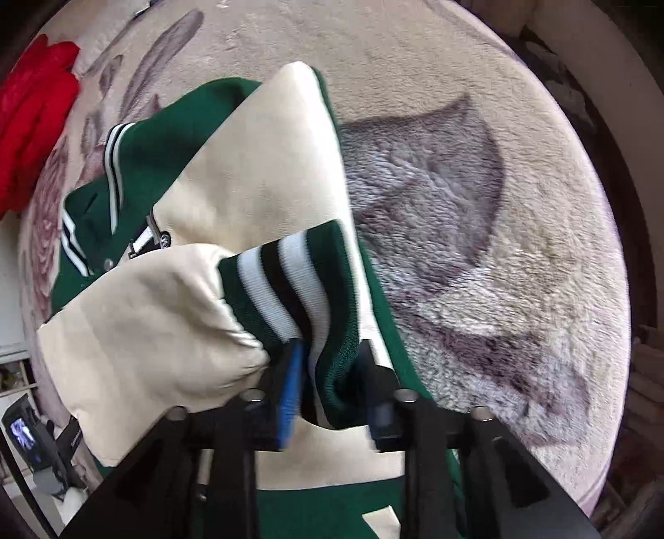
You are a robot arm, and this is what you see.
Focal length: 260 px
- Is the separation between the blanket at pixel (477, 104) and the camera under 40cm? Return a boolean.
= true
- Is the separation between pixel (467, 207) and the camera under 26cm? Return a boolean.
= true
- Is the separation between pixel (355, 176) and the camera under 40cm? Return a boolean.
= true
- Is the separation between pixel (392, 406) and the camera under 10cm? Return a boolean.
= true
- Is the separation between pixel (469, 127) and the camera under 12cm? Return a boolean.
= false
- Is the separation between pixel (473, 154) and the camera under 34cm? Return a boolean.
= true
